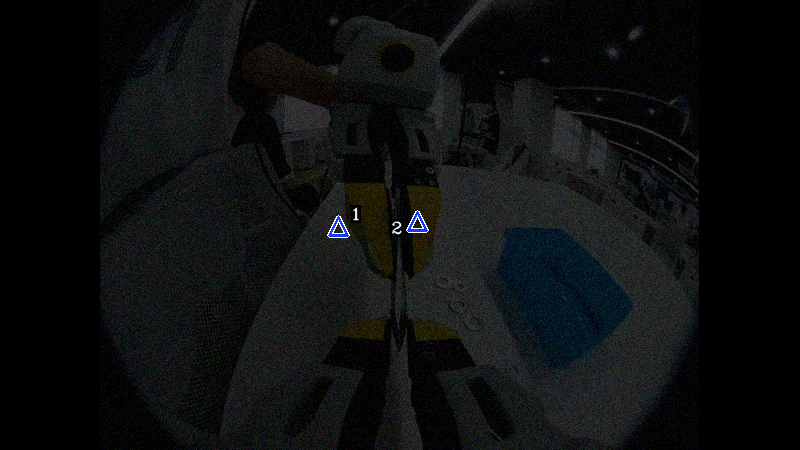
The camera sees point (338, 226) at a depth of 0.304 m.
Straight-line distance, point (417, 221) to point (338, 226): 0.233 m.
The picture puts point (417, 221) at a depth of 0.097 m.
